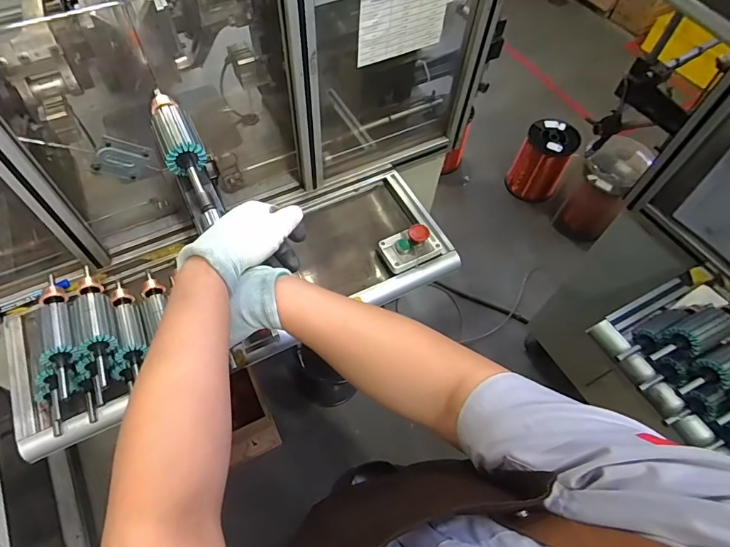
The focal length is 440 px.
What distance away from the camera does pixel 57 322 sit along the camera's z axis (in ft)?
2.046

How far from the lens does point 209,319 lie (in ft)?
1.162

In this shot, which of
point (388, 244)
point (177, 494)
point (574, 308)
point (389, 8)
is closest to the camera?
point (177, 494)

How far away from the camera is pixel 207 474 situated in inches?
12.40

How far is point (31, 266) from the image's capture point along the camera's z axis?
0.782 metres

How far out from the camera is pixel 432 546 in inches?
11.19

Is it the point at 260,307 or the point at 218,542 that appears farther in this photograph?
the point at 260,307

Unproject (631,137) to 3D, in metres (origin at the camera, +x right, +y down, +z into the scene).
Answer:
(1.119, -0.580, 1.937)

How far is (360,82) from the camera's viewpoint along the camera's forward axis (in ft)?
3.403

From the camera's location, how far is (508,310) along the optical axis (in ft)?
6.062

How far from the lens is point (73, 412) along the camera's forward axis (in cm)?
69.6

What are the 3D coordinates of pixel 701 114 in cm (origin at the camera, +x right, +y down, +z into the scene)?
(65.6, -31.3, 90.6)

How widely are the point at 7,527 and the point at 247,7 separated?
116.1 cm

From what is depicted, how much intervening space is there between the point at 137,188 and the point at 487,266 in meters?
1.435

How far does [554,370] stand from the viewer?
164.9cm

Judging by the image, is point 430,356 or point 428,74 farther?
point 428,74

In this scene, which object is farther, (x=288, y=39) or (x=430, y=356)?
(x=288, y=39)

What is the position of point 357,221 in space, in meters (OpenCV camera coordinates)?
(-0.018, -0.110, 0.918)

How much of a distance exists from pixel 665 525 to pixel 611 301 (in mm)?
1118

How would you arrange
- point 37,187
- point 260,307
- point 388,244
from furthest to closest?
point 388,244 → point 37,187 → point 260,307

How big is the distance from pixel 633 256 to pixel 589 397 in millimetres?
629

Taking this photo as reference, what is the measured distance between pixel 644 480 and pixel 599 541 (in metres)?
0.046

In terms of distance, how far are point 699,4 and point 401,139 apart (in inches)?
20.49
